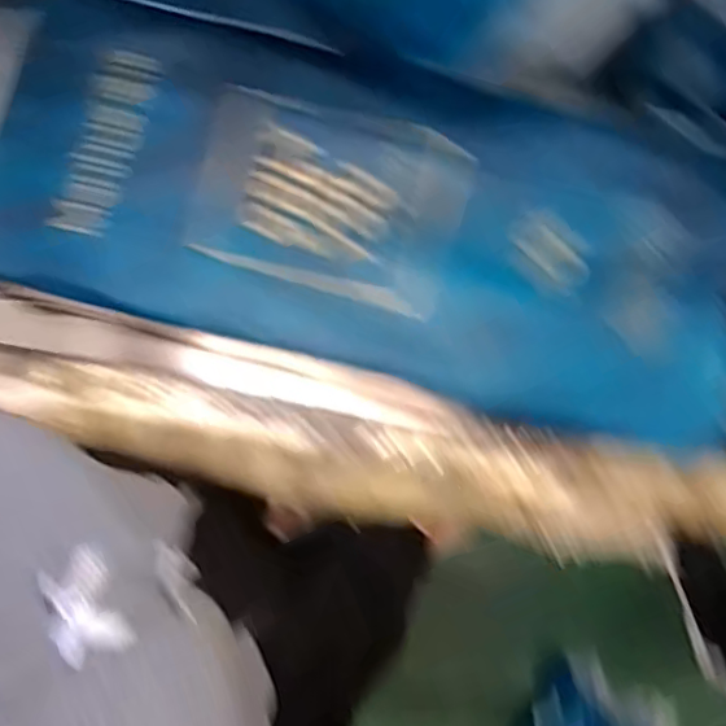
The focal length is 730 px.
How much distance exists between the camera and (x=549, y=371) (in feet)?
1.594

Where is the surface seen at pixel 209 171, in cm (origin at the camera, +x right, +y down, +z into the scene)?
(-10.6, -13.2, 49.7)

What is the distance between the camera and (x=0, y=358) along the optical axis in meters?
0.434

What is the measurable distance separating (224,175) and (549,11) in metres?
0.231

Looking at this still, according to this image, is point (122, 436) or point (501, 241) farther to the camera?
point (501, 241)

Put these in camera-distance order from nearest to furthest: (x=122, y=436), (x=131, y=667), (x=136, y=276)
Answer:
(x=131, y=667), (x=122, y=436), (x=136, y=276)

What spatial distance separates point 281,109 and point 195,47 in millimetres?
79

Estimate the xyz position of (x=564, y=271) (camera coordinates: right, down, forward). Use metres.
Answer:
(0.136, -0.062, 0.493)

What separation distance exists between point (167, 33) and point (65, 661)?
1.437 feet

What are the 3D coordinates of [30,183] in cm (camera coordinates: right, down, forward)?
(-23.0, -12.4, 49.6)

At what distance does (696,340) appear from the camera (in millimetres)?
482

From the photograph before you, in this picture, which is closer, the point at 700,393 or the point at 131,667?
the point at 131,667

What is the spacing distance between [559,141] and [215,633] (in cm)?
38.1

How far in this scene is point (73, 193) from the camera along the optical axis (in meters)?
0.493

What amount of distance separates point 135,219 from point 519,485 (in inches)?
12.00

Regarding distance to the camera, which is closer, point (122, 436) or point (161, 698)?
point (161, 698)

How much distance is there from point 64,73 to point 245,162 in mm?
150

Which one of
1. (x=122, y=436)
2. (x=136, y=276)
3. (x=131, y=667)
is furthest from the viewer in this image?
(x=136, y=276)

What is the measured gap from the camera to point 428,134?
505 mm

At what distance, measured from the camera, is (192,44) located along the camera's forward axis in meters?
0.514

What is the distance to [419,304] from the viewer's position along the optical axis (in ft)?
1.614

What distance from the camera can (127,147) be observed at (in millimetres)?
501

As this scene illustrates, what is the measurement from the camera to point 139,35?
0.507m
